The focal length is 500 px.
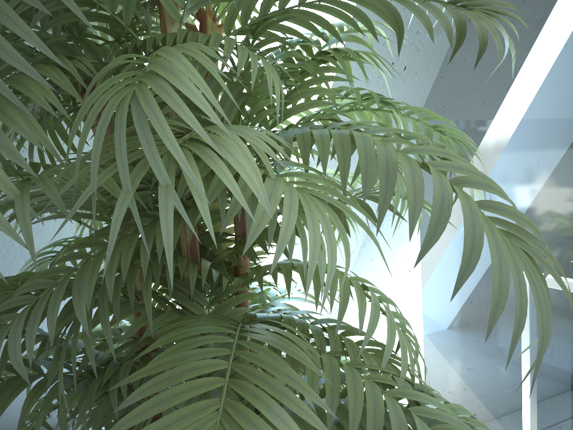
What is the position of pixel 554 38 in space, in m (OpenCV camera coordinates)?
(0.78, -0.51, 1.44)

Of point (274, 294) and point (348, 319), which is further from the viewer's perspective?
point (348, 319)

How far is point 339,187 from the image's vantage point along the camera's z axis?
46 centimetres

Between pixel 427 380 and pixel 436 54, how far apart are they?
4.30 feet

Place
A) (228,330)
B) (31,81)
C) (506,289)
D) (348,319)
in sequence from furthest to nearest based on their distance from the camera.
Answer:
1. (348,319)
2. (228,330)
3. (31,81)
4. (506,289)

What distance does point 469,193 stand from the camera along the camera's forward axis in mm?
1784

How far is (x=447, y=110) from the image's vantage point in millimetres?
1842

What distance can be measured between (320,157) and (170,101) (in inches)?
7.4

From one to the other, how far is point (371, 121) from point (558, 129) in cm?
98

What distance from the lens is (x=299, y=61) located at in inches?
30.9

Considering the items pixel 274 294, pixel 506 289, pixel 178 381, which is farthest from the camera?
pixel 274 294

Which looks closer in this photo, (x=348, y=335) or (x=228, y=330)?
(x=228, y=330)

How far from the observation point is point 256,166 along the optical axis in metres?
0.37

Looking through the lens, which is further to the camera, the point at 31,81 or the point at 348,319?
the point at 348,319

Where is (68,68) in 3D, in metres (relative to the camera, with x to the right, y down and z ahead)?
(-0.23, -0.15, 0.52)

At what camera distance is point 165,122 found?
0.31m

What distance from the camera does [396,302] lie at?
2.22 m

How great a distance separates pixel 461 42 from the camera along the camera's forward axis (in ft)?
2.23

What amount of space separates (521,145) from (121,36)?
129cm

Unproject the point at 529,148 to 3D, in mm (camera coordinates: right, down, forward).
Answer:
(757, -209, 1549)

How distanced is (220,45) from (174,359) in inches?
14.2

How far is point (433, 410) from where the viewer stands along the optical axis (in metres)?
0.52

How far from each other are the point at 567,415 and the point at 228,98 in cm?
150
